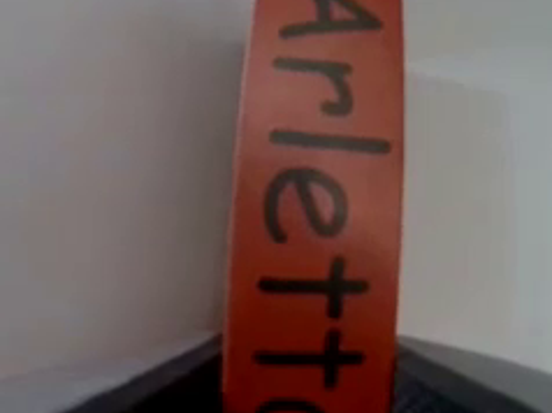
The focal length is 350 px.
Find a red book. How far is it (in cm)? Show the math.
Location: (314, 228)
Opposite edges: (230, 236), (400, 245)
Apparent span = √((400 − 230)² + (245 − 236)²) = 170 px
Real span ≈ 4.0 cm
Depth = focal length × real span / apparent span = 350 × 4.0 / 170 = 8.2 cm
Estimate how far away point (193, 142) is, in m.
0.168
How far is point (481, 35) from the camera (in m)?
0.194
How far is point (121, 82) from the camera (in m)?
0.131
